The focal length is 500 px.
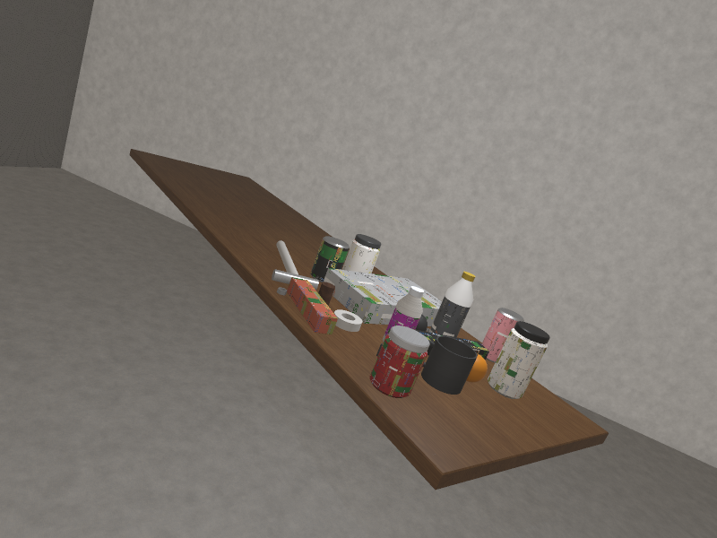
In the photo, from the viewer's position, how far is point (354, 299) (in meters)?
1.18

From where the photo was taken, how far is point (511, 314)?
119.5 cm

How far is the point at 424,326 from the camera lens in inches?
45.04

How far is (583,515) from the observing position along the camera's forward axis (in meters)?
2.17

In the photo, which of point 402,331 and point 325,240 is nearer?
point 402,331

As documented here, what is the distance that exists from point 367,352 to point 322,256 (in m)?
0.37

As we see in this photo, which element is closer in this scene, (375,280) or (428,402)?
(428,402)

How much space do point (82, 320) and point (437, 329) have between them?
173.0cm

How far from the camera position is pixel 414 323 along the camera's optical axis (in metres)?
1.06

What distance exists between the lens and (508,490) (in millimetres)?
2152

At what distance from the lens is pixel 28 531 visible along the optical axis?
1.25 m

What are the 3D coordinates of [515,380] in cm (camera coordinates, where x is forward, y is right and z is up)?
(102.3, 32.0, -22.7)

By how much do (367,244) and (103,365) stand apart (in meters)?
1.27

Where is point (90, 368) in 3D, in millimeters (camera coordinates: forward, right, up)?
(1927, -1024, -379)

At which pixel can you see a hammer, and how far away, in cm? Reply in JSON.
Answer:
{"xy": [289, 268], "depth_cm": 126.1}

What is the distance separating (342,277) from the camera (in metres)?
1.24

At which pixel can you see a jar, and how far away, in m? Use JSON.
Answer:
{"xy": [518, 360], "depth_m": 1.015}

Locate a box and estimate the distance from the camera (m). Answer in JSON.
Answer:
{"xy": [312, 306], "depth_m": 1.031}

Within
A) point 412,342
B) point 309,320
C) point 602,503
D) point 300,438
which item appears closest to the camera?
point 412,342

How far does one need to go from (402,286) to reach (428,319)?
5.06 inches
